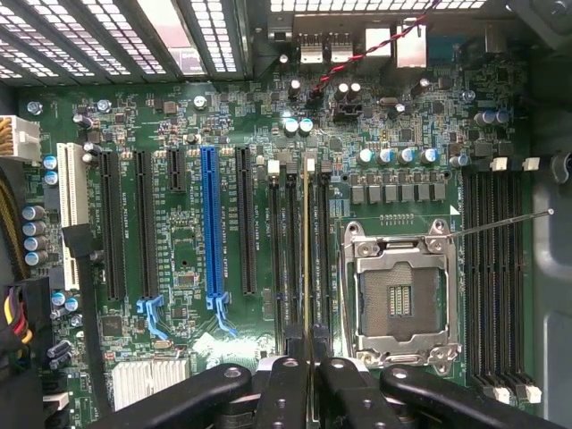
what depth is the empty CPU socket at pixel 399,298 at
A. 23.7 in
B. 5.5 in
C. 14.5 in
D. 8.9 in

D. 8.9 in

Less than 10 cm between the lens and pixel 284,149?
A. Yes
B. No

B. No

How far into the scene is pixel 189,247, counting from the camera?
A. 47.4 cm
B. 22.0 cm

B. 22.0 cm

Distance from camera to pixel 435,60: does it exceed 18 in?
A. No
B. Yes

A. No

